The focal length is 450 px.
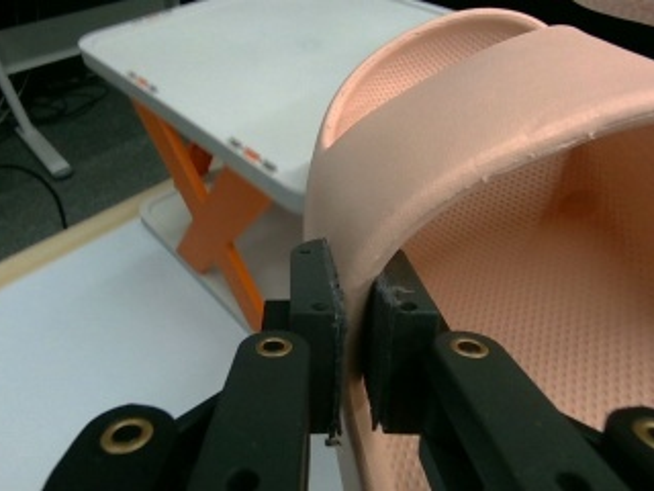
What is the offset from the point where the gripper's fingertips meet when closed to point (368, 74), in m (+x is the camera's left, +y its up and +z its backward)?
(-0.012, 0.071, -0.051)

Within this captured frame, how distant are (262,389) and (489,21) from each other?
0.170 m

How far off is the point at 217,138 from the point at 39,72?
2184mm

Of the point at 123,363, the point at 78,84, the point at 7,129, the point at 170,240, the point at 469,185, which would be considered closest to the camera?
the point at 469,185

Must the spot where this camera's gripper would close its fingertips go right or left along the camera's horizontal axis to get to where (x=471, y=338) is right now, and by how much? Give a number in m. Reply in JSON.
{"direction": "right", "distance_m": 0.020}

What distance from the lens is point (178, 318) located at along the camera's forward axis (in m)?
0.352

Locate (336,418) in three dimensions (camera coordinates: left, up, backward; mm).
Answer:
(-2, -32, -83)

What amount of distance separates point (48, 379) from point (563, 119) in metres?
0.357

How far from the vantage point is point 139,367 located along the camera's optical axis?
0.321m

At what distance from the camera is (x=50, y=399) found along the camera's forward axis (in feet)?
0.987

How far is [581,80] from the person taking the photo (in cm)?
8.7

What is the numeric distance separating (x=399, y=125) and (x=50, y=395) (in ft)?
1.059

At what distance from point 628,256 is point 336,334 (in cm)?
14.7

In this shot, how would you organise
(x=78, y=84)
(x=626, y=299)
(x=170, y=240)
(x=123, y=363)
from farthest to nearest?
(x=78, y=84)
(x=170, y=240)
(x=123, y=363)
(x=626, y=299)

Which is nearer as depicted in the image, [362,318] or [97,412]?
[362,318]

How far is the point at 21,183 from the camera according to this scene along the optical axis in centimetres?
151.3

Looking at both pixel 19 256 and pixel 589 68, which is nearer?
pixel 589 68

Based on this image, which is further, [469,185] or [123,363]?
[123,363]

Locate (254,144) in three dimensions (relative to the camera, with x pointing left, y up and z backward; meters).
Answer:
(0.036, 0.050, -0.220)

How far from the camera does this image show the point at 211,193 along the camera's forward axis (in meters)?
0.266

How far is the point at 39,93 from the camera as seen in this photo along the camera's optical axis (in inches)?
75.38

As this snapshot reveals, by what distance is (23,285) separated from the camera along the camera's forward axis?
369mm

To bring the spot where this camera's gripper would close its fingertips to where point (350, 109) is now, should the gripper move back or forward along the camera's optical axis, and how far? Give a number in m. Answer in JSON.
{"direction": "forward", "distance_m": 0.049}

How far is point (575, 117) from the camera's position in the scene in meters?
0.081

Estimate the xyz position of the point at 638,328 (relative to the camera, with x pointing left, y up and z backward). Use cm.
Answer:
(-11.1, -3.0, -16.3)

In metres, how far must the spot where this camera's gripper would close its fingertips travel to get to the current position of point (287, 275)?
0.267

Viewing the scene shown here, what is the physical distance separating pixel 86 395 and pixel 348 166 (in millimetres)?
290
